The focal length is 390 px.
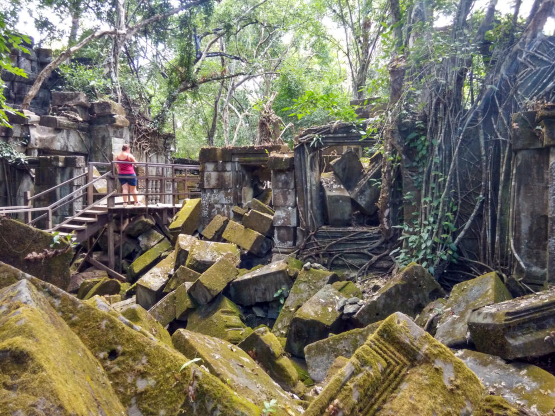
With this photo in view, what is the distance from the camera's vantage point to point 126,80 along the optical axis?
14.5 meters

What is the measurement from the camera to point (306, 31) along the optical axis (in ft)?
59.4

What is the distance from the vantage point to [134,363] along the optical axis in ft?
6.57

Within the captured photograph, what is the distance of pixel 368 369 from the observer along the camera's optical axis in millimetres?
1953

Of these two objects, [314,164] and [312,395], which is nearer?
[312,395]

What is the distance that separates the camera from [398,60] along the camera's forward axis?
6.27 meters

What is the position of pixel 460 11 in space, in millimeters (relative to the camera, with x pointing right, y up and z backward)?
(2553, 2731, -5461)

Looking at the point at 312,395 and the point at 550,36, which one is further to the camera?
the point at 550,36

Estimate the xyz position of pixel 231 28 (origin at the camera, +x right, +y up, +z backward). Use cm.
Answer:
(-197, 767, -1676)

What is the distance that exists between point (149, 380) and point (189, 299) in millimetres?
3841

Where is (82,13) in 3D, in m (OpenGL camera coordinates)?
(-7.59, 7.59, -15.26)

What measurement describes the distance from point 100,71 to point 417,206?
12.6m

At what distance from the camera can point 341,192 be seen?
6.87 m

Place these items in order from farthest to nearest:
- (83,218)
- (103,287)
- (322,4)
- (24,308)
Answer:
(322,4) → (83,218) → (103,287) → (24,308)

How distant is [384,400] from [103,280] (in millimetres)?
6895

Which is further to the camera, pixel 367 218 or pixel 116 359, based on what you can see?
pixel 367 218

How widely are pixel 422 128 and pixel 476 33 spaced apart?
1409 mm

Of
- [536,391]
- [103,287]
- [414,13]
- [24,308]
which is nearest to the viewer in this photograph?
[24,308]

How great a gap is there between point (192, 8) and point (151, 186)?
7.91 m

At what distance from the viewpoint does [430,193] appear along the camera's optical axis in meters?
5.36

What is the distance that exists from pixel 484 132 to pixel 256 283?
3.79 m

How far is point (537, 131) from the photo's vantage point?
414 centimetres

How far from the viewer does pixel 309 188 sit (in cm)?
698
